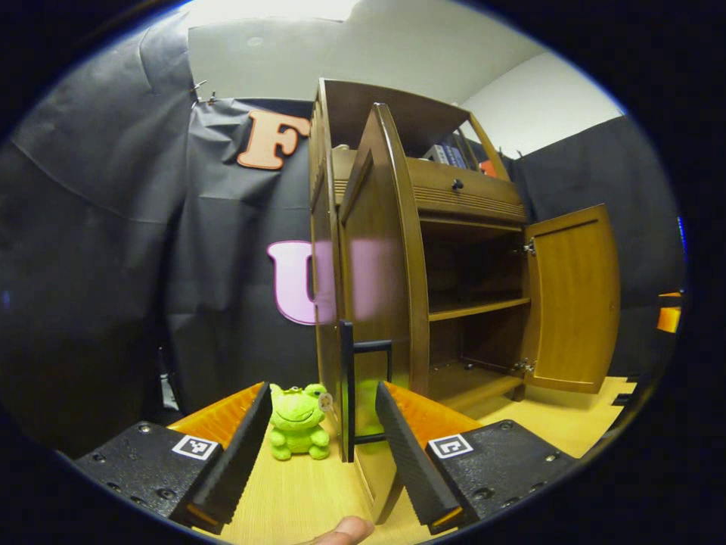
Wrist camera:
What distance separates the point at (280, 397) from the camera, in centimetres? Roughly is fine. approx. 41 centimetres
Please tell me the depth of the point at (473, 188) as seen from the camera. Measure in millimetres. approx. 470 millimetres
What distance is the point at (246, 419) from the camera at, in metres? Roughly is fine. approx. 0.08 metres
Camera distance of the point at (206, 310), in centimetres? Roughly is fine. approx. 49 centimetres
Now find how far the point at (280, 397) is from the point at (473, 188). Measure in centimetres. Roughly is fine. approx. 64 centimetres
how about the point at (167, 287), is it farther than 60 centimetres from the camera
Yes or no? no
